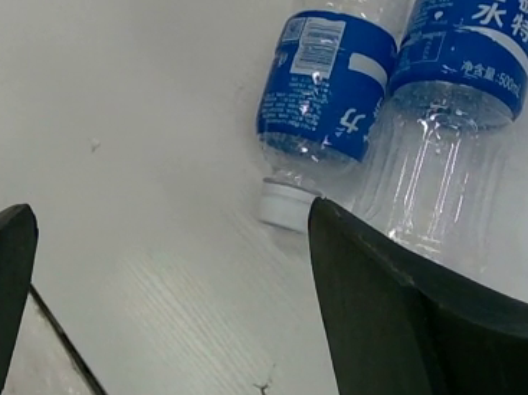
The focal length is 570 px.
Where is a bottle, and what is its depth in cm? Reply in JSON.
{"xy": [337, 45], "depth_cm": 28.5}
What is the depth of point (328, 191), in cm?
30.7
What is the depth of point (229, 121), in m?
0.363
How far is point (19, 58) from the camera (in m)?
0.446
